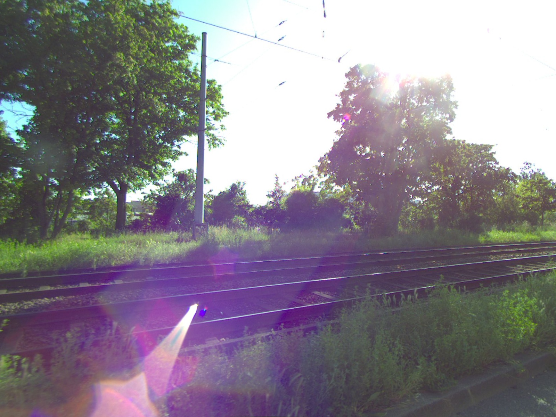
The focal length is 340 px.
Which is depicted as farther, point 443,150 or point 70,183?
point 443,150

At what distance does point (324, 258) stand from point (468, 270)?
398cm

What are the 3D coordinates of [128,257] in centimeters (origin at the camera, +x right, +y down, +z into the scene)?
(-394, 123, 888)

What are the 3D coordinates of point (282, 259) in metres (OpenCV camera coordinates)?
(0.13, 1.46, 10.08)

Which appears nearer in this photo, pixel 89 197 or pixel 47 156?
pixel 47 156

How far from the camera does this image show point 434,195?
42250 millimetres

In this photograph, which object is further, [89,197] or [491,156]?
[491,156]

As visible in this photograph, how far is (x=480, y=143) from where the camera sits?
3673 centimetres

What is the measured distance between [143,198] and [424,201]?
105ft

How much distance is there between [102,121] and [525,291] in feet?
50.5

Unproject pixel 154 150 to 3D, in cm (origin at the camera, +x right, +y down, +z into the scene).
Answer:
(-774, -346, 2133)

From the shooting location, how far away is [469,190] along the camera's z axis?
4329 centimetres

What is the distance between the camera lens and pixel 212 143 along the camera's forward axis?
22.0 m

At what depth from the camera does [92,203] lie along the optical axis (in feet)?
89.7

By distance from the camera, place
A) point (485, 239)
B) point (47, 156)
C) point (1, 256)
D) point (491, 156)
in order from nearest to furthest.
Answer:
point (1, 256) < point (47, 156) < point (485, 239) < point (491, 156)

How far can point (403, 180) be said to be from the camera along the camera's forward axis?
23.9 meters

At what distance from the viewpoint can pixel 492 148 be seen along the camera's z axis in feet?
141

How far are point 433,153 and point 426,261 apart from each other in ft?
55.8

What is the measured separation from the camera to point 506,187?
41532 millimetres

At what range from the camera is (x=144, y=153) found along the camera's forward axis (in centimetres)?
2012

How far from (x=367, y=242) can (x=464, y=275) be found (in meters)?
5.34

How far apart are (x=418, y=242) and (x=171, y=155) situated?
607 inches

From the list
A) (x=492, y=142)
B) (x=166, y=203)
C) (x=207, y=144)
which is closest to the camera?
(x=207, y=144)
